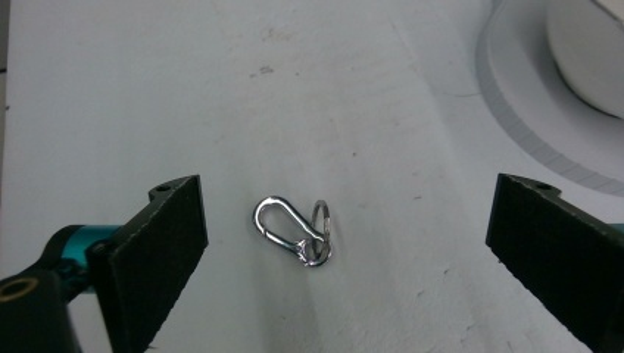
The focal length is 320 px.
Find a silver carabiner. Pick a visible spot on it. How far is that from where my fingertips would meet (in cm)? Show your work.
Where the fingertips would meet: pixel (336, 194), depth ≈ 11.2 cm
Silver carabiner: pixel (311, 249), depth ≈ 16.9 cm
Forward = object depth − fingertip depth = 16.9 − 11.2 = 5.7 cm
Right of the fingertips ≈ -0.9 cm
Down from the fingertips ≈ 3.2 cm
Total distance = √(forward² + right² + down²) = √(5.7² + (-0.9)² + 3.2²) = 6.6 cm
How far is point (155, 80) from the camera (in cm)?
20.7
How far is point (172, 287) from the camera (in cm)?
8.0
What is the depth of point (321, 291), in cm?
16.2
